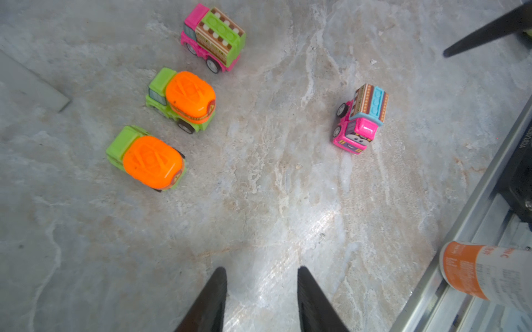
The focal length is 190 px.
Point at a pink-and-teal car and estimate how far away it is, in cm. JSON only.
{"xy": [363, 112], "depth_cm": 15.7}
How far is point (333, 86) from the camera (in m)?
0.195
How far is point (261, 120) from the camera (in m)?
0.169
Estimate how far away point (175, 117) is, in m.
0.139
